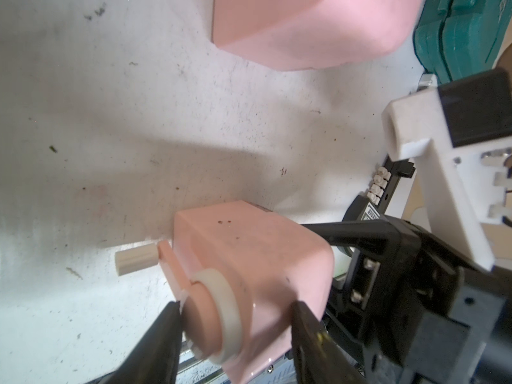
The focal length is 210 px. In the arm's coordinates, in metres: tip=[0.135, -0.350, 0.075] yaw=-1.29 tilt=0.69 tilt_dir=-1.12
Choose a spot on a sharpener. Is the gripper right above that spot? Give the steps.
Sharpener: pixel (249, 262)
Where the gripper would land: (236, 312)
Gap right in the image: about 0.005 m
Gap up in the image: about 0.025 m
Image right, in the arm's axes = (cos(yaw), sin(yaw)) = (cos(-1.29), sin(-1.29)) = (0.277, -0.961)
Image up, in the arm's axes = (-sin(yaw), cos(yaw)) = (0.961, 0.277)
Move = gap right * image right + gap up * image up = 0.005 * (0.277, -0.961) + 0.025 * (0.961, 0.277) = (0.025, 0.002) m
Goal = tip + move = (0.135, -0.350) + (0.025, 0.002) = (0.160, -0.348) m
Length of the move = sqrt(0.025^2 + 0.002^2) = 0.025 m
Lined up (within 0.02 m)? 0.025 >= 0.02, so no
